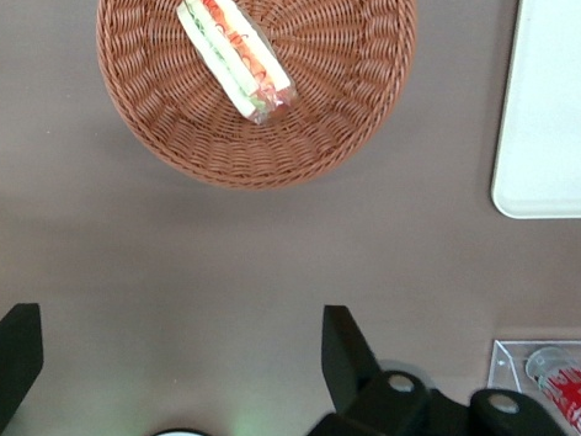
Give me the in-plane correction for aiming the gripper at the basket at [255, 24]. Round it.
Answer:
It needs 0.04m to the right and 0.13m up.
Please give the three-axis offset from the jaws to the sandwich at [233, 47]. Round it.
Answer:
I'd say 0.02m to the right, 0.11m up and 0.26m forward.
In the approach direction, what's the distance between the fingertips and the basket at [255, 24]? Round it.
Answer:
Close to 0.28m.
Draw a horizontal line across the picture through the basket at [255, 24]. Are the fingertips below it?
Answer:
Yes.
